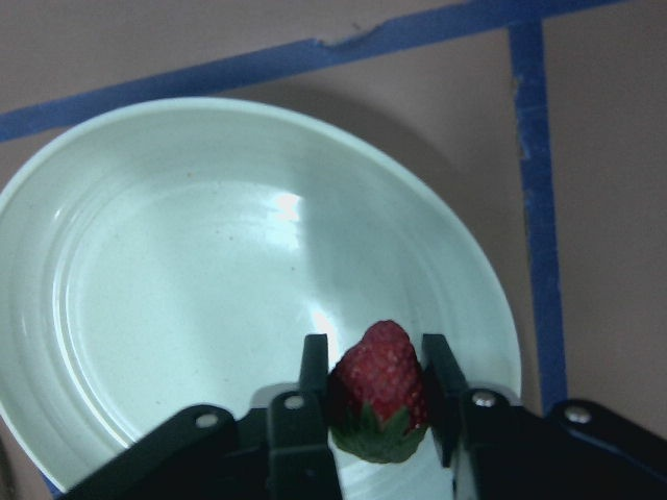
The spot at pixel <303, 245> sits 17.4 centimetres from the camera.
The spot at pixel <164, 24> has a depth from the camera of 15.8 centimetres.
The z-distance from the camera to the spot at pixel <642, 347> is 17.7 centimetres.
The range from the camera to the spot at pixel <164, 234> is 17.9 centimetres.
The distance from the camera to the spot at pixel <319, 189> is 16.2 centimetres.
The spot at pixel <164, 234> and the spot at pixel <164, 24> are 7.2 centimetres apart.
